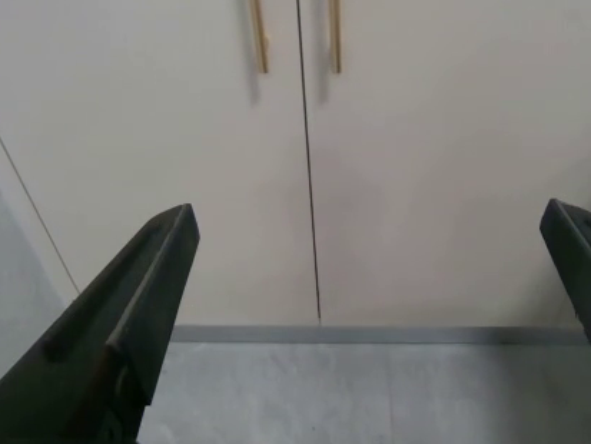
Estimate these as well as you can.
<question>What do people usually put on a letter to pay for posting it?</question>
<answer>A postage stamp</answer>
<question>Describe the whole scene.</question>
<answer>The view faces pale, plain cabinet doors with slim gold-coloured handles near the top. A grey strip runs along the base, above a grey floor. Dark gripper fingers reach in from the left and right edges.</answer>
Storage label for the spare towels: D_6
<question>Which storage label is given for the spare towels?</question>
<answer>D_6</answer>
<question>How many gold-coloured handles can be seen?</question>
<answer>Two gold-coloured handles can be seen.</answer>
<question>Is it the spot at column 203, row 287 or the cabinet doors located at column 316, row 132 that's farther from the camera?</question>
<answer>the spot at column 203, row 287</answer>
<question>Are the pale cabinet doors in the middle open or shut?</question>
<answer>The cabinet doors are shut.</answer>
